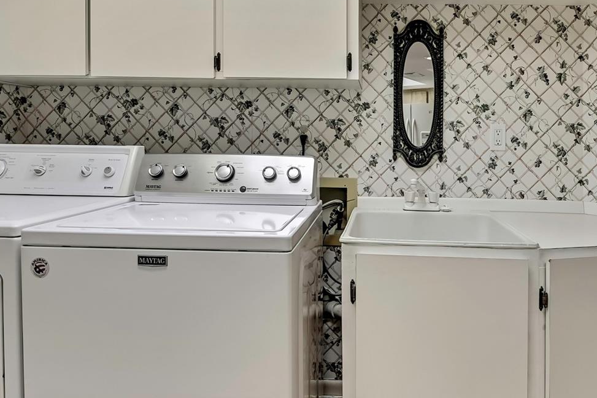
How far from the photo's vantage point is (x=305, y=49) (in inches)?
71.9

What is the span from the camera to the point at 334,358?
93.6 inches

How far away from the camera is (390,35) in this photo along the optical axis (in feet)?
7.31

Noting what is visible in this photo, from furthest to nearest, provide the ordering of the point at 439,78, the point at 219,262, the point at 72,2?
the point at 439,78 > the point at 72,2 > the point at 219,262

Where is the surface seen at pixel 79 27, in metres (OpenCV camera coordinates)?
(-0.83, -0.65, 1.88)

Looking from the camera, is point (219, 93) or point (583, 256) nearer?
point (583, 256)

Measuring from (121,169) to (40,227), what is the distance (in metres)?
0.68

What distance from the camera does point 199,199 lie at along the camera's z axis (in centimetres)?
201

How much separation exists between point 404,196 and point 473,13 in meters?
0.86

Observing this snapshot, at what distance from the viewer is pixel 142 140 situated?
2322 millimetres

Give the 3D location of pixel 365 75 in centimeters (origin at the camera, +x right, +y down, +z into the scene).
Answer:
(30, -56, 225)

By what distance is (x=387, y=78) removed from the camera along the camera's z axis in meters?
2.25

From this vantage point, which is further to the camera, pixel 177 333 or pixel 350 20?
pixel 350 20

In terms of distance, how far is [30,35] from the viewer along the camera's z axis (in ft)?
6.23

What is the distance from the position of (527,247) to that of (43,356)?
1369 millimetres

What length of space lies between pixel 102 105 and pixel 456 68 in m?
1.61

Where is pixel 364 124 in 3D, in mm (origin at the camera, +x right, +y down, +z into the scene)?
(298, -338, 2269)

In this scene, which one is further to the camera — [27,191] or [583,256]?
[27,191]

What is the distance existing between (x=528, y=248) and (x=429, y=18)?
1186 millimetres

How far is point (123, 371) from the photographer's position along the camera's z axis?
1.38 meters

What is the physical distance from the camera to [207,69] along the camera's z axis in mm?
1876

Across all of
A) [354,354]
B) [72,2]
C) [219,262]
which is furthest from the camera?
[72,2]

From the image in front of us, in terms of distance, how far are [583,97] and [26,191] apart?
2349 mm
